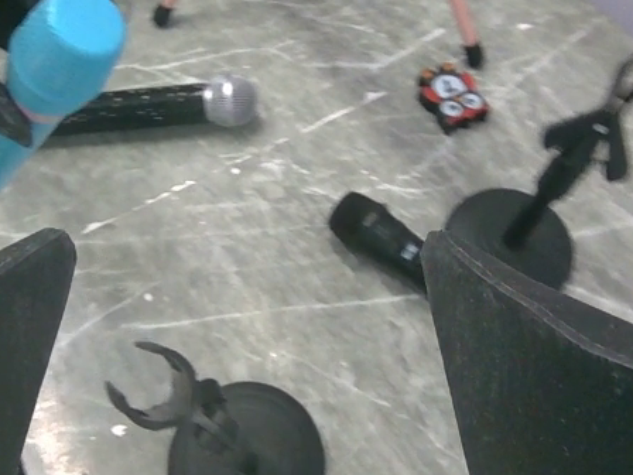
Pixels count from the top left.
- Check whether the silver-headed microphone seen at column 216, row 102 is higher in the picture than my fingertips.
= yes
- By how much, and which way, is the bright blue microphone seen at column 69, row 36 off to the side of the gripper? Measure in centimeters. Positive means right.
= -7.6
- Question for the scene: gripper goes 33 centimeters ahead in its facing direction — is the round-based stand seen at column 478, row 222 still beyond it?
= no
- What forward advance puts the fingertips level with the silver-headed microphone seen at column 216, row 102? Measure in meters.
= 0.334
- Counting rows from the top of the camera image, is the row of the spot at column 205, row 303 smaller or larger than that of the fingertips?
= larger
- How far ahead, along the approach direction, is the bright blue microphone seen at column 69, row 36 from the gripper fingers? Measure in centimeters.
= 12.2
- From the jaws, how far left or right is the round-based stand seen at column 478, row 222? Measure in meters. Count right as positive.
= 0.188
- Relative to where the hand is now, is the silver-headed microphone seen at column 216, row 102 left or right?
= left
